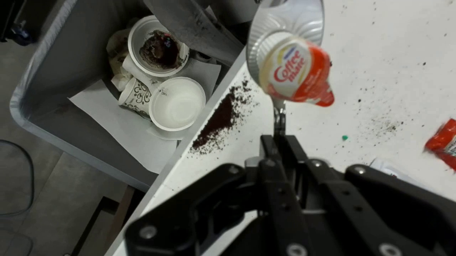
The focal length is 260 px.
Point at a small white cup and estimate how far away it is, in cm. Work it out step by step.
Location: (135, 96)
Opposite edges: (123, 90), (149, 101)
Size in pixels = √((149 - 123)² + (101 - 90)²) = 28 px
Physical size ≈ 7.8 cm
Distance = focal length · physical size / size in pixels = 260 · 7.8 / 28 = 72.4 cm
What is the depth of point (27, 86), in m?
0.489
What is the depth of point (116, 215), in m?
0.514
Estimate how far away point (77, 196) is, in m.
1.159
